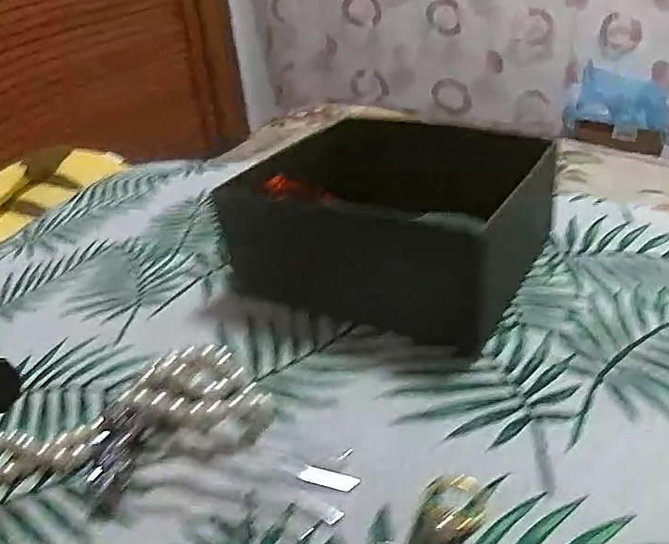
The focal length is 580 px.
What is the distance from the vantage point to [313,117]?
1.515m

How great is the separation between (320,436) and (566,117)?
2.035 meters

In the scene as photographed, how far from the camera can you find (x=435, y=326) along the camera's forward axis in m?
0.226

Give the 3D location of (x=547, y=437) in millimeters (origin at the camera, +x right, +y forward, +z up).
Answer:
(74, 183, -54)

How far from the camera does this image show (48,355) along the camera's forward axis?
265 mm

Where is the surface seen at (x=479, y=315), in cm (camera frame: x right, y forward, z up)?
(5.4, 21.3, -1.5)

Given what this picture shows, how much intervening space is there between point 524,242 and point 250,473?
0.514ft

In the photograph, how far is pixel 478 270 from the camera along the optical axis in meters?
0.202

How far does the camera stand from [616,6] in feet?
5.581

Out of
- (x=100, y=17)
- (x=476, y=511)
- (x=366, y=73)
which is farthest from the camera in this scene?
(x=366, y=73)

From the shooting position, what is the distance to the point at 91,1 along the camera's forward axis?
3.426ft

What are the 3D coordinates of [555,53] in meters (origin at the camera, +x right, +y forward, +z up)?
(0.776, 1.879, 0.833)

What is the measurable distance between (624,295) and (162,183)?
35.5 cm

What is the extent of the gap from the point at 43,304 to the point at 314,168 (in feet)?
0.582

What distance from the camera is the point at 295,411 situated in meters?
0.209

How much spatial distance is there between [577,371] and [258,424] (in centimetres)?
12.5

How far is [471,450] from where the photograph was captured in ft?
0.596

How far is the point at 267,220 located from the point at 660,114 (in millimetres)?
1942

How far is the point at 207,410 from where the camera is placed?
0.211 m

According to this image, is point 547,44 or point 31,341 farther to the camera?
point 547,44

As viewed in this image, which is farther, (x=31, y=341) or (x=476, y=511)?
(x=31, y=341)

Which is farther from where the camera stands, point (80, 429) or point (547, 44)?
point (547, 44)

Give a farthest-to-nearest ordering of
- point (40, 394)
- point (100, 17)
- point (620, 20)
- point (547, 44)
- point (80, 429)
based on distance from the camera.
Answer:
point (547, 44), point (620, 20), point (100, 17), point (40, 394), point (80, 429)
